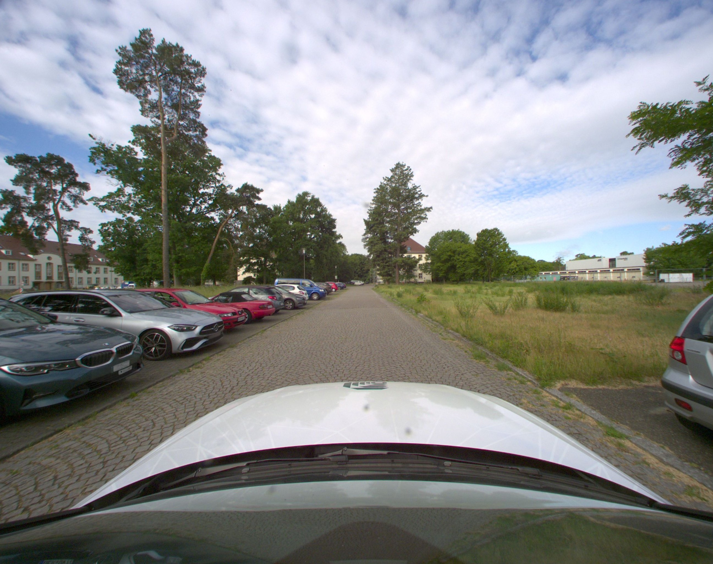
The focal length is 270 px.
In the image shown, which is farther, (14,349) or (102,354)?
(102,354)

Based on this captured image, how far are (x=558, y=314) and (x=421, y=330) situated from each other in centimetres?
548

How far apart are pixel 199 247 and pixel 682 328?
5306 centimetres

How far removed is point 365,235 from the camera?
68119mm

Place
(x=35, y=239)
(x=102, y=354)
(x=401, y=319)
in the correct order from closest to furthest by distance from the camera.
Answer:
1. (x=102, y=354)
2. (x=401, y=319)
3. (x=35, y=239)

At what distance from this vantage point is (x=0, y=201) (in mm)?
36344

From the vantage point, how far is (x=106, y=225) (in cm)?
5936

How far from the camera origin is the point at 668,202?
23.2 ft

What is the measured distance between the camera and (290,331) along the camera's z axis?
28.3ft

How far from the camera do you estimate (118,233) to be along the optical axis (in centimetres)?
5857

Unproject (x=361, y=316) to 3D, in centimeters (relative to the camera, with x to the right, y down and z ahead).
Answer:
(2, 153, 1137)

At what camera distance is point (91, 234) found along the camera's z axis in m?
44.4

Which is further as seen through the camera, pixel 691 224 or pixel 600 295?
pixel 600 295

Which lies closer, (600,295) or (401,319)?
(401,319)

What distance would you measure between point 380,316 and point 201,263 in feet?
149

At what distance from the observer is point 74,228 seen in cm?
4236

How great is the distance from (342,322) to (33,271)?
118 m

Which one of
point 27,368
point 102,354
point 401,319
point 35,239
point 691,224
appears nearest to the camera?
point 27,368

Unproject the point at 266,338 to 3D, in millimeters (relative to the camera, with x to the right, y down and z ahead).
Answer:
(-2760, 1641, 7717)

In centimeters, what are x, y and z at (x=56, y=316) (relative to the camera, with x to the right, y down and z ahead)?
(-527, 61, 461)

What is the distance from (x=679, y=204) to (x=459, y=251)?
60004 mm

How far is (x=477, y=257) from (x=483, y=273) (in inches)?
175

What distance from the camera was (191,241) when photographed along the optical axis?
4500 cm
